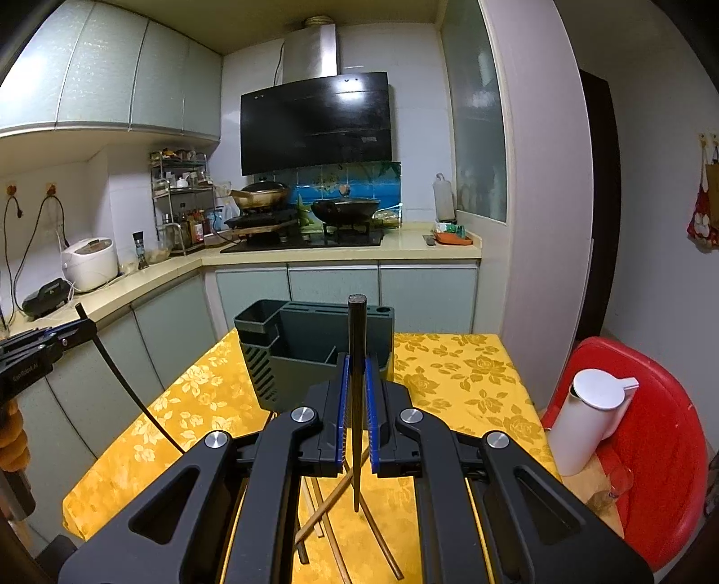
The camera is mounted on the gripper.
**Please tell me whether pixel (503, 129) or pixel (344, 320) is farther from the camera.**
Pixel (503, 129)

**Please tell me whether pixel (420, 403) or pixel (385, 57) is farther from the camera.**
Pixel (385, 57)

**Please tell me whether pixel (484, 407) or pixel (233, 249) is farther from the camera.**
Pixel (233, 249)

**Depth reading at pixel (383, 298) in centimeters?**
Around 107.0 cm

**What distance is there between pixel (420, 403) and pixel (503, 129) in centimeters?**
Around 74.8 cm

